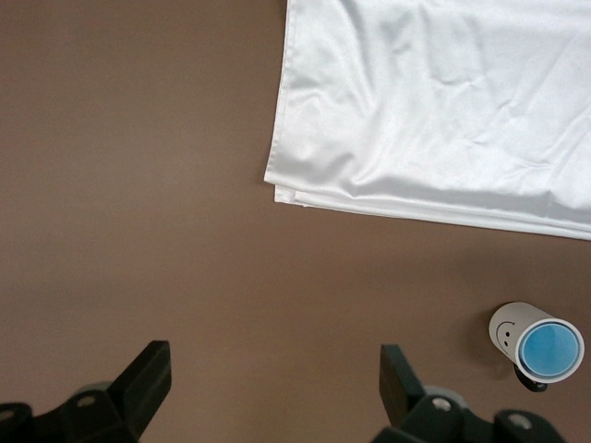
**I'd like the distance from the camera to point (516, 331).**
508 millimetres.

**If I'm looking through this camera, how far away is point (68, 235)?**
577 millimetres.

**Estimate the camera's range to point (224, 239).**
572 millimetres.

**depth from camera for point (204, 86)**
545 millimetres.

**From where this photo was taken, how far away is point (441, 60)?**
530 millimetres.

